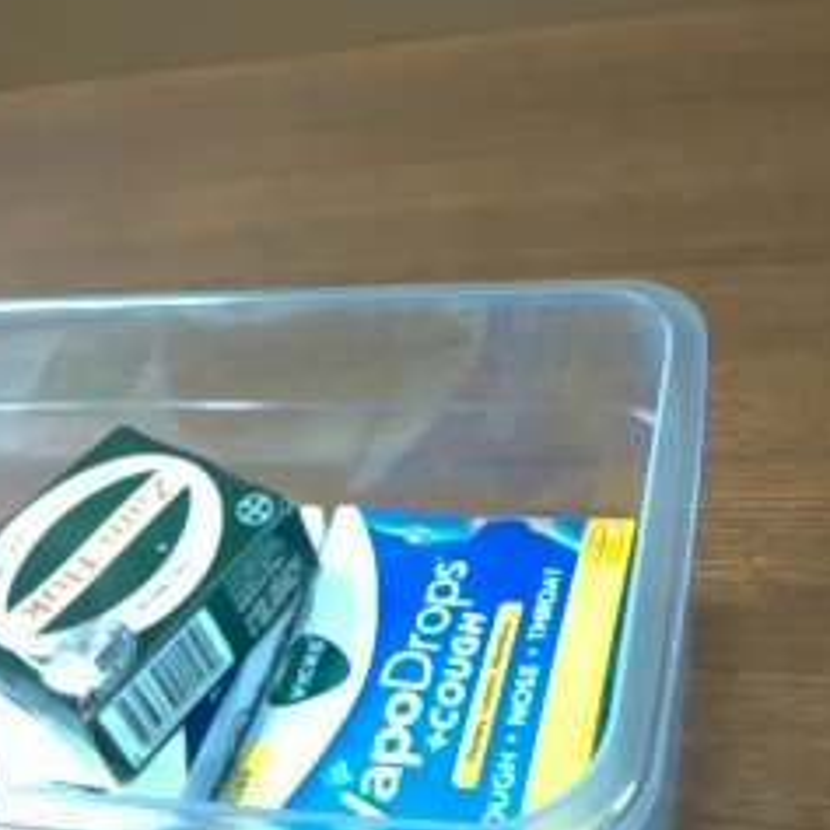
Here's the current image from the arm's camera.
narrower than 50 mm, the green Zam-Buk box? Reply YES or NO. NO
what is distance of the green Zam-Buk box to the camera Its depth is about 242 mm.
